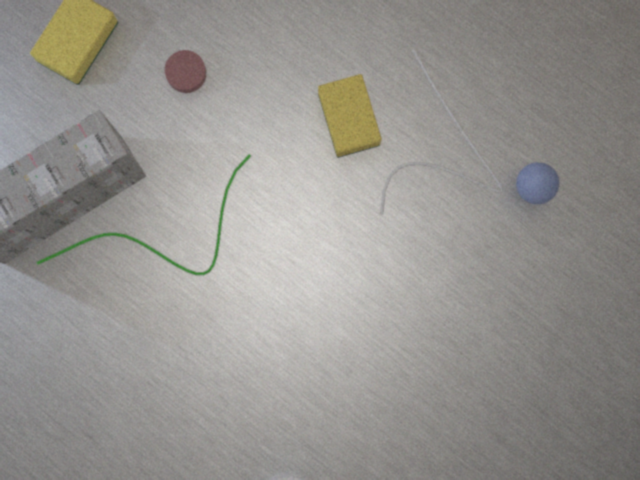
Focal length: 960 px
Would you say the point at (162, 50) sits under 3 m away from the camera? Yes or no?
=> yes
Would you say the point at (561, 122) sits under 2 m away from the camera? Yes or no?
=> yes
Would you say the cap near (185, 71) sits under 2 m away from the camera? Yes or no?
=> yes
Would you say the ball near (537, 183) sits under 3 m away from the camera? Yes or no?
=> yes
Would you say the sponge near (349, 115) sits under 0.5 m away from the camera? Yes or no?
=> no
